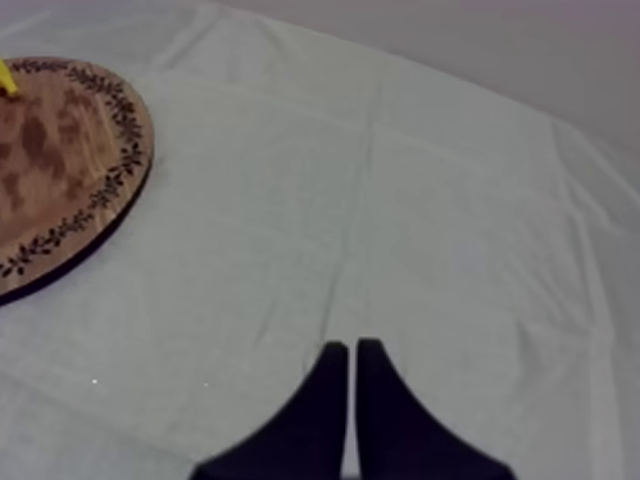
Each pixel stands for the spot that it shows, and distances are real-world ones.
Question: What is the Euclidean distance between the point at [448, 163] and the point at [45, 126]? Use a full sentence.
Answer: The real-world distance between the point at [448, 163] and the point at [45, 126] is approximately 37.9 cm.

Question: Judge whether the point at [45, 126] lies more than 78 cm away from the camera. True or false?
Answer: False.

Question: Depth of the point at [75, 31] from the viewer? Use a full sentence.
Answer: The range from the camera to the point at [75, 31] is 51.8 cm.

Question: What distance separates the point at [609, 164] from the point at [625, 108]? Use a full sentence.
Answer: The vector from the point at [609, 164] to the point at [625, 108] has a length of 9.1 cm.

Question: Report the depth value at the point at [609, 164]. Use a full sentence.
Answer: The distance between the lens and the point at [609, 164] is 53.6 cm.

